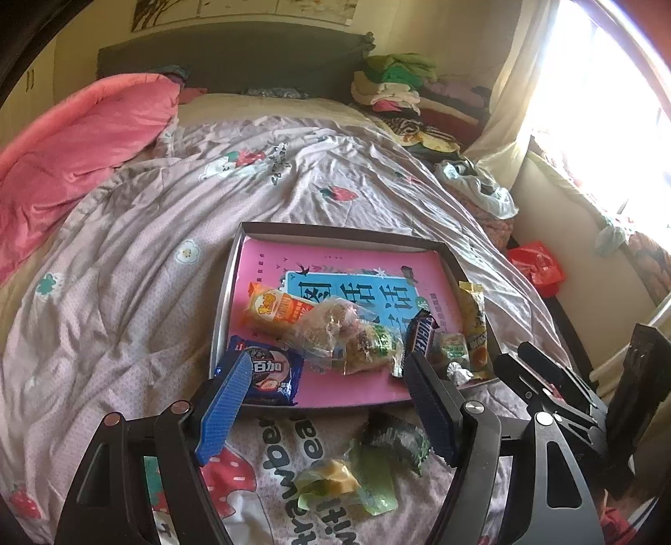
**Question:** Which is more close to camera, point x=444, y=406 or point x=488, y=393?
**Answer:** Point x=444, y=406

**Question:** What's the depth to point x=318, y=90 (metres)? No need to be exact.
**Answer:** 1.50 m

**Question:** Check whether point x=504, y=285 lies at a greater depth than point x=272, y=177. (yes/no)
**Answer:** No

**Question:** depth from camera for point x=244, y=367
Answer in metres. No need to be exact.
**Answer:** 0.11 m

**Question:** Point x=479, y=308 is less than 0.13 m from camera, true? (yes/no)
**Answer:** No

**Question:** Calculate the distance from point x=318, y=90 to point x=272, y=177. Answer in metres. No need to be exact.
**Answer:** 1.62 m

